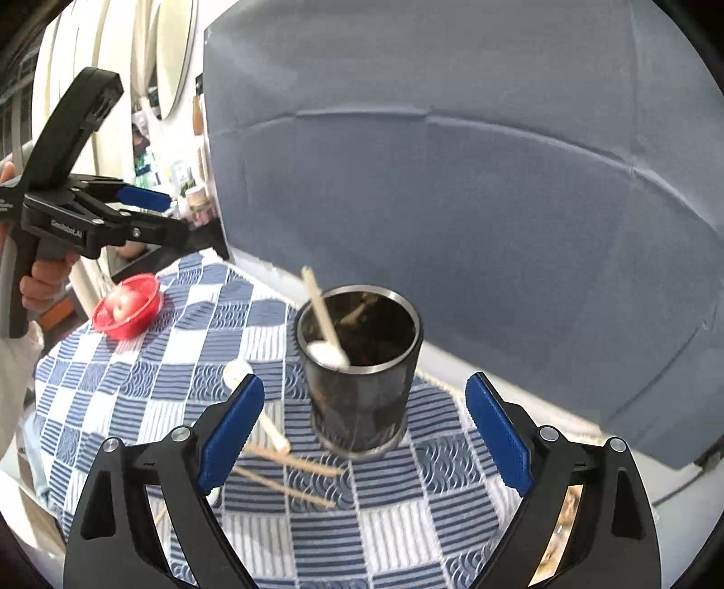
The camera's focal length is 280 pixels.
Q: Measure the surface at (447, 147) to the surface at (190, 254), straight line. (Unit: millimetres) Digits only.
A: 675
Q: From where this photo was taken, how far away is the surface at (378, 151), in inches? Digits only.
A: 11.5
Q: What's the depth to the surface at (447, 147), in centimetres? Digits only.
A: 23.9
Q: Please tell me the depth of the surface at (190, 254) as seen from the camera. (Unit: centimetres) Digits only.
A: 63.9
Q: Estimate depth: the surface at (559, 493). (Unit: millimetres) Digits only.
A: 43
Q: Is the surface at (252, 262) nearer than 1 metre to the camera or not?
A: Yes
